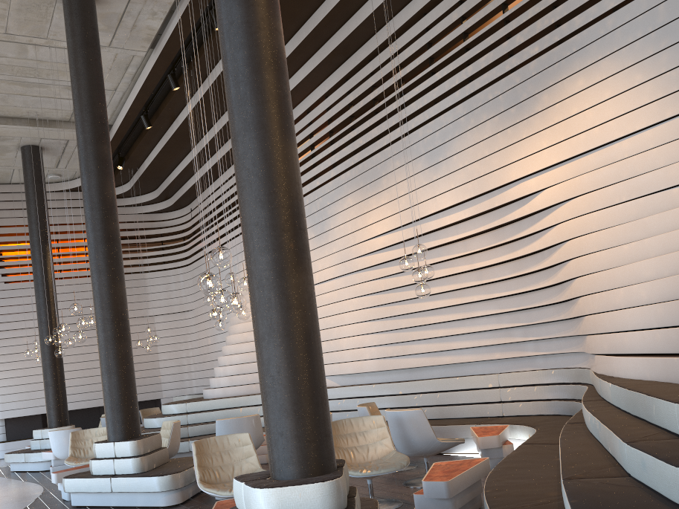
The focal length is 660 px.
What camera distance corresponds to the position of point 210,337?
1428cm

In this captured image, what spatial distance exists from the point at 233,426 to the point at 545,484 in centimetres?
463

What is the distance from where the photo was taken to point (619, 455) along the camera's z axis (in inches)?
136

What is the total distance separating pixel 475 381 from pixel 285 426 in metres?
5.13

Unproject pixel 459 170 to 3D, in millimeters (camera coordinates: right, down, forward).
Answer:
(1321, -918, 7433)

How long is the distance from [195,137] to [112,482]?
289 inches

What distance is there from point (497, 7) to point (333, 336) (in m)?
4.96

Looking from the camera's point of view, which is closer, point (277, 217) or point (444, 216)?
point (277, 217)

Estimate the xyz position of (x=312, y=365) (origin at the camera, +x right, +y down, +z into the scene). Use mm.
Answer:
(-146, 609, 3539)

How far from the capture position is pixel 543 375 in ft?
24.8

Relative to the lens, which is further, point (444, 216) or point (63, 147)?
point (63, 147)

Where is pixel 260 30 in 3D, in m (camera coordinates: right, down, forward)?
(-0.44, -1.25, 3.80)

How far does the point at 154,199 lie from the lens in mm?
15579

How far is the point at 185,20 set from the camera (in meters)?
8.86

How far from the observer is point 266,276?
3576mm

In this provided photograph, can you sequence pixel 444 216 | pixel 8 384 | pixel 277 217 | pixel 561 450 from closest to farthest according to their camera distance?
pixel 277 217 < pixel 561 450 < pixel 444 216 < pixel 8 384

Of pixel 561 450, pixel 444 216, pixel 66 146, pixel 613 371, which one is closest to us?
pixel 561 450

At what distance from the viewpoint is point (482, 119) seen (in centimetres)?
713

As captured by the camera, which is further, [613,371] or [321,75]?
[321,75]

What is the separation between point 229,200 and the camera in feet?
43.9

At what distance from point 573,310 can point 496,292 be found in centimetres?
124

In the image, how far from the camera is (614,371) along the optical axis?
17.1ft

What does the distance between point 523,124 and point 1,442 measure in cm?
1361
